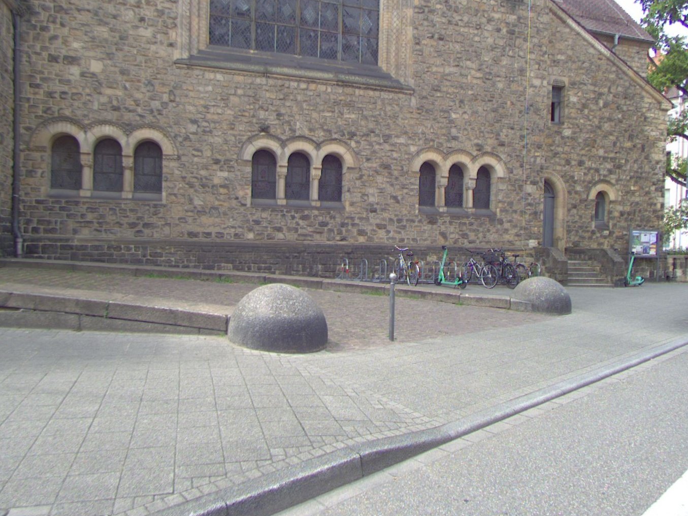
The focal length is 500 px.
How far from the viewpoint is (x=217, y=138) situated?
1401 centimetres

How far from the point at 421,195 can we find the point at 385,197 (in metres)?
1.45

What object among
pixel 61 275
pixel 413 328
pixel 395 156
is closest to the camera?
pixel 413 328

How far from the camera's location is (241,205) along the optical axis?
46.9 ft

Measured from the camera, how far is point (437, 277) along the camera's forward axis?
1535cm

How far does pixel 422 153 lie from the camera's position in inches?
628

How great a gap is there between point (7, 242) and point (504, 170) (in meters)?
14.5

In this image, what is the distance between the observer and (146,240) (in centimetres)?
1346

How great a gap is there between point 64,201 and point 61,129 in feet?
5.94

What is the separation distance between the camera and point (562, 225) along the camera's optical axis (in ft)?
62.3

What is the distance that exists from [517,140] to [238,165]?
30.5ft

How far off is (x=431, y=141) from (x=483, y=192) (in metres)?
2.60

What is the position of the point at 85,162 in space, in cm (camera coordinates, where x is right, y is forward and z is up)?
(-685, 1304, 244)

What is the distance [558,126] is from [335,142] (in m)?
8.97

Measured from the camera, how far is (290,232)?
14733mm

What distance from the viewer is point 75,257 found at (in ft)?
42.5

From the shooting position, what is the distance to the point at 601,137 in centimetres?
1925

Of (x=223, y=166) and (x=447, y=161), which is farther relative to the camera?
(x=447, y=161)

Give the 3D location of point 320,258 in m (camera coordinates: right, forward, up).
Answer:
(-0.72, 14.92, -0.03)

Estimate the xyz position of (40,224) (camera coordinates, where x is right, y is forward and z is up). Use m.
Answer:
(-7.85, 12.75, 0.82)

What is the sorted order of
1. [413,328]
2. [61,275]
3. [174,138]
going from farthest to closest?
[174,138] → [61,275] → [413,328]

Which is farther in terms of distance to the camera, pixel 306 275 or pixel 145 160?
pixel 145 160
